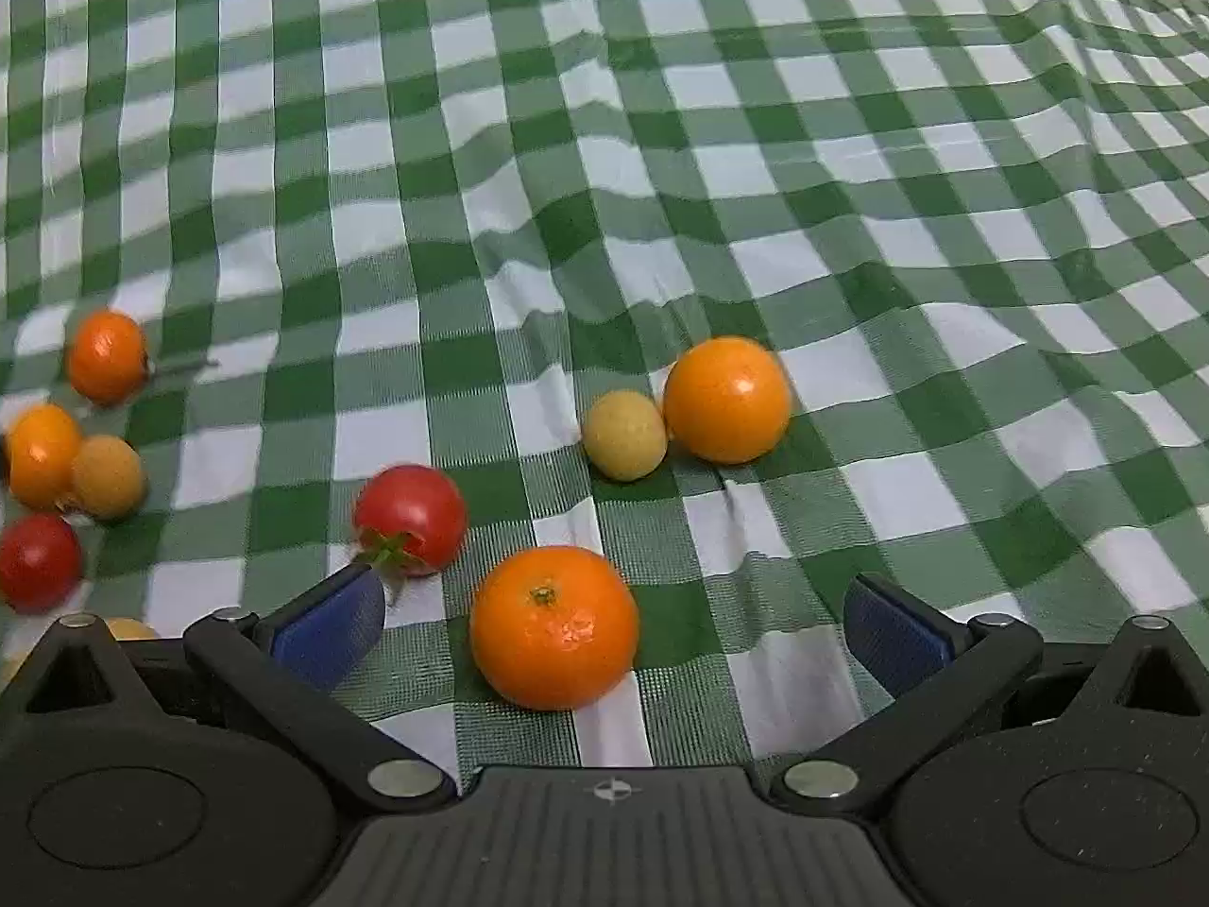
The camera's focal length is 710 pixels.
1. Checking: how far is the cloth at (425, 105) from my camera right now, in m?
about 0.325 m
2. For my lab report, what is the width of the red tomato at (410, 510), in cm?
about 3.0 cm
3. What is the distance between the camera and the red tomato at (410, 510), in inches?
about 6.9 in
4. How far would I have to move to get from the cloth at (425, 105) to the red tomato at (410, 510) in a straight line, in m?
about 0.236 m
